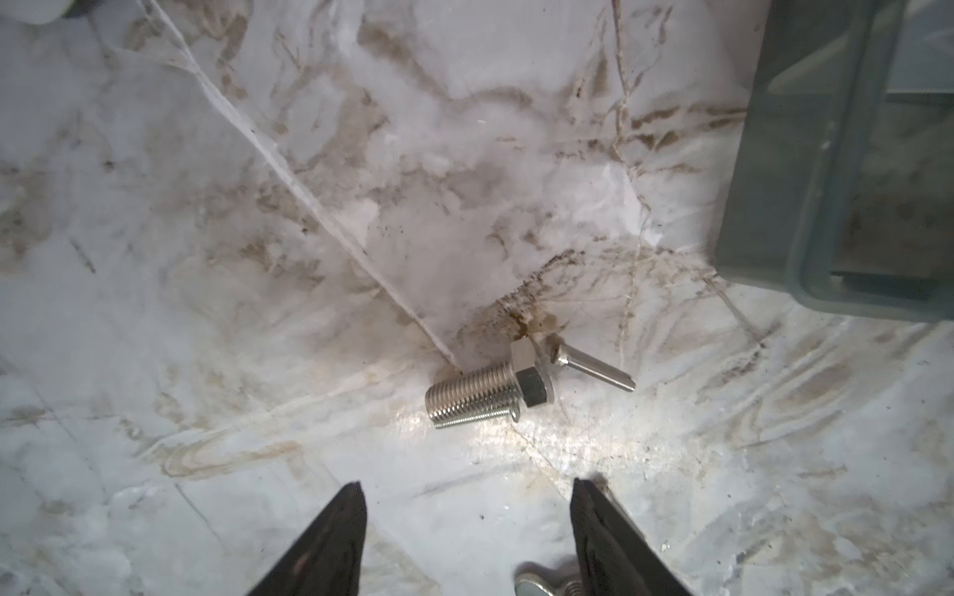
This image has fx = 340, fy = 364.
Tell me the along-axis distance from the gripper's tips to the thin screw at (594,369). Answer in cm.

5.1 centimetres.

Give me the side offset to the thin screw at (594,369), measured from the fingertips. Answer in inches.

2.0 inches to the right.

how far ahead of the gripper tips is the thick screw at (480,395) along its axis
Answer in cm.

4.7 centimetres.

